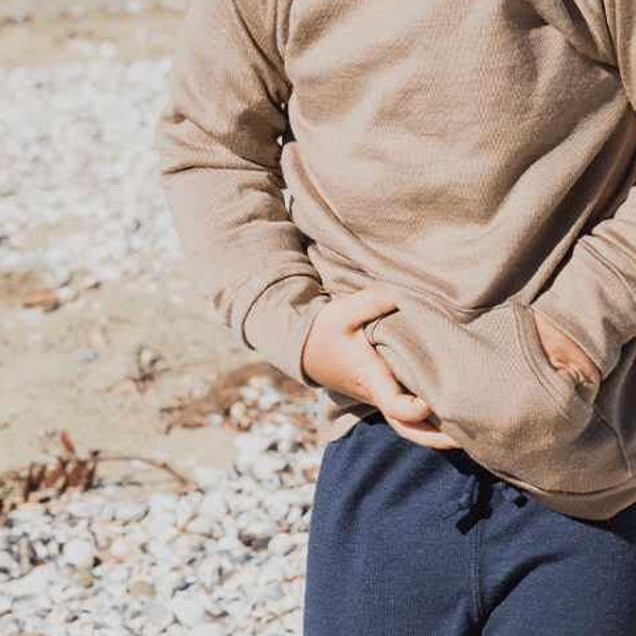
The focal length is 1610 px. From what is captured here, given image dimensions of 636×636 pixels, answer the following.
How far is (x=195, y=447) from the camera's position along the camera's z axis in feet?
14.6

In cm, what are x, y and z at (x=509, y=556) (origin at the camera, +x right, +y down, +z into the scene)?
(24, 30, 200)

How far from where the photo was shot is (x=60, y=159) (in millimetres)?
6595

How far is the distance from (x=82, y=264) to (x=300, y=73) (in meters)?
3.68

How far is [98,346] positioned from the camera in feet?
16.5

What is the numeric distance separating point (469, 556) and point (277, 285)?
0.41 metres

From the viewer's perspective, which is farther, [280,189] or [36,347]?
[36,347]

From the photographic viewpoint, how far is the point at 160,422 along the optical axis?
181 inches

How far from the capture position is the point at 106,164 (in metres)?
6.49

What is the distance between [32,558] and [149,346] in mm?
1143

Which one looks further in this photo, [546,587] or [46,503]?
[46,503]

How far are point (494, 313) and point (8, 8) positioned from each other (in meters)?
7.57

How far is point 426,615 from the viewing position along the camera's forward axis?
6.70 feet

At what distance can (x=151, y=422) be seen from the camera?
4.61 meters

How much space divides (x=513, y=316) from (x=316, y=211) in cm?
33

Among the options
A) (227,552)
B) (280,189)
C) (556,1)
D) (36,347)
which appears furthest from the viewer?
(36,347)

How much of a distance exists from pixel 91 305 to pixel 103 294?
8 cm

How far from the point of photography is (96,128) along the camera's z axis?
6905 mm

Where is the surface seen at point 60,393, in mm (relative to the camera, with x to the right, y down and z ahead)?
(-756, 222, 4797)

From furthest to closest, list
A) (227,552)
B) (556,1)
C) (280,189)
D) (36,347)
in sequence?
1. (36,347)
2. (227,552)
3. (280,189)
4. (556,1)

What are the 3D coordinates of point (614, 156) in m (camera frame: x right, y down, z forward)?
(0.36, -0.20, 1.94)

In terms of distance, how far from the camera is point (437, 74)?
1.88m
